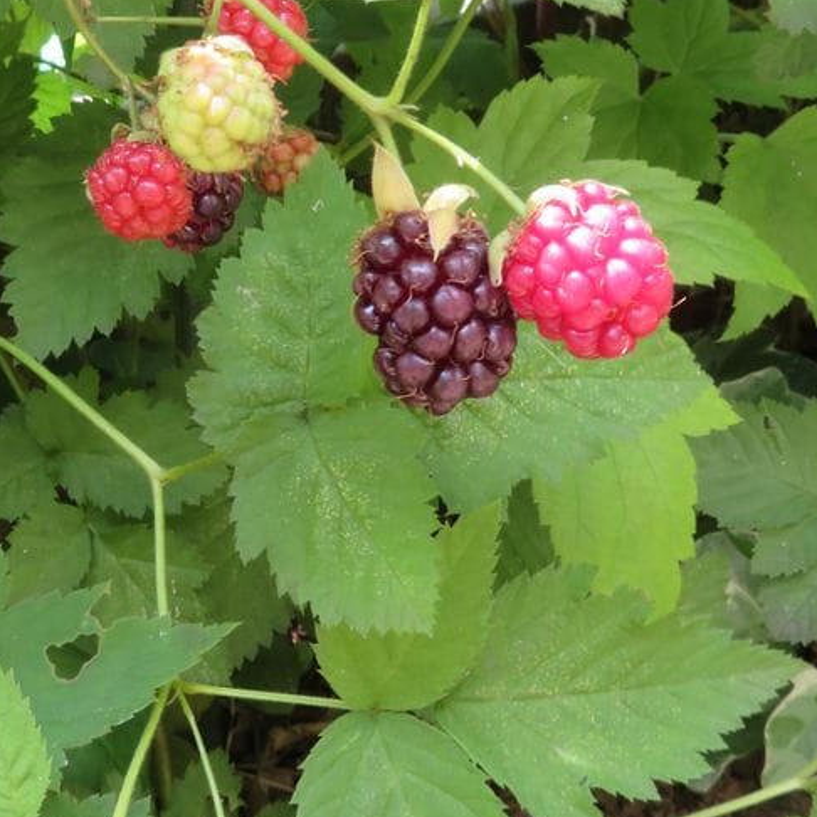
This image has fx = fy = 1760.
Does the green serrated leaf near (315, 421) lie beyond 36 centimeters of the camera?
no
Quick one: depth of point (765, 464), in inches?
It's 14.4 inches away.
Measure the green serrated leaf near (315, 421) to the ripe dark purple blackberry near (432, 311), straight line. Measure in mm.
My estimate is 51 millimeters.
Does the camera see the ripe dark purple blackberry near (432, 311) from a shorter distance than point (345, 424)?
yes
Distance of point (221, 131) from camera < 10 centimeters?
no
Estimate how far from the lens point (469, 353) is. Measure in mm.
198 millimeters from the camera.
